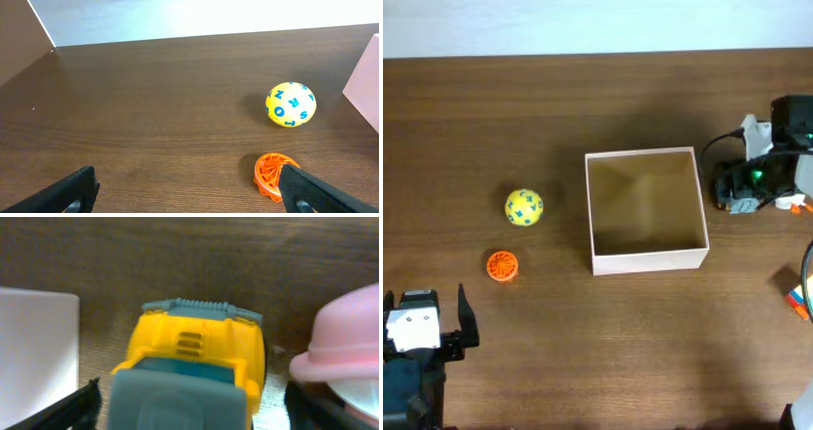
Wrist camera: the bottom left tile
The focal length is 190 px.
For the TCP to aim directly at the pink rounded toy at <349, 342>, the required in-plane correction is 5.9 centimetres right and 3.6 centimetres up.
